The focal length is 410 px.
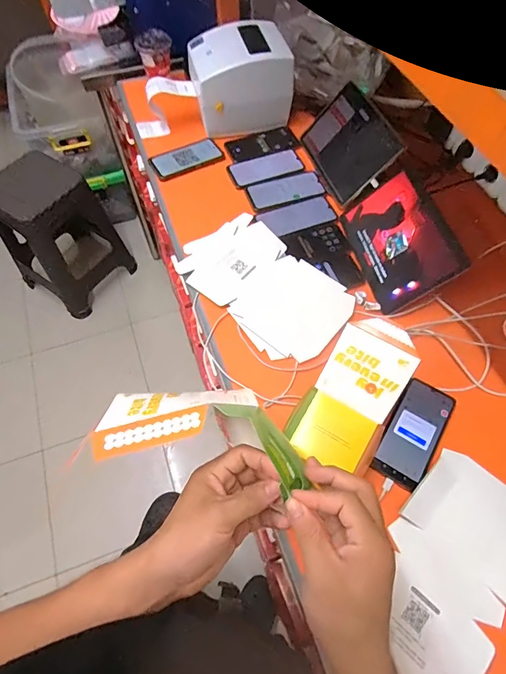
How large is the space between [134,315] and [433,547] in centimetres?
154.2

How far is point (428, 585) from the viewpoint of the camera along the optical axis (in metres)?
0.541

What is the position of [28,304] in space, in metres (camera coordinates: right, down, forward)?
(-1.039, -0.148, 1.876)

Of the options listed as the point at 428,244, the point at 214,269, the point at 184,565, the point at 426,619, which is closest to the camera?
the point at 184,565

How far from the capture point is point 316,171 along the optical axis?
0.948 m

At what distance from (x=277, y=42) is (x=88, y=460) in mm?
1360

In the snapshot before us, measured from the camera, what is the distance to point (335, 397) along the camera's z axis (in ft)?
1.930

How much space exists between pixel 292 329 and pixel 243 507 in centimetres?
41.8

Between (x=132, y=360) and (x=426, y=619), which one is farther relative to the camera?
(x=132, y=360)

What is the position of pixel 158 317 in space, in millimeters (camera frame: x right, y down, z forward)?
(-428, -90, 1838)

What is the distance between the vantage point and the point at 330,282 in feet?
2.586

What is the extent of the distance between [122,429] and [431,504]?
0.468 m

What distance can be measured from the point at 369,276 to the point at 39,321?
1587mm

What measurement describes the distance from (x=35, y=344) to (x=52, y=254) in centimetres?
40.2

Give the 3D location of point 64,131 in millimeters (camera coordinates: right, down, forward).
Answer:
(-749, -819, 1616)

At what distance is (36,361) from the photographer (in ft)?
5.765

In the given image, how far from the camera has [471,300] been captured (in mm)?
752

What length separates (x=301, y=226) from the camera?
2.840 ft

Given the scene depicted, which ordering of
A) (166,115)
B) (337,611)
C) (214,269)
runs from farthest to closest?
(166,115), (214,269), (337,611)

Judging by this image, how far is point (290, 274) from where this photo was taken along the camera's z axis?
0.796 meters

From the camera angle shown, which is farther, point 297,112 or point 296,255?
point 297,112

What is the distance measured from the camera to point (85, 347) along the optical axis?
5.908 ft
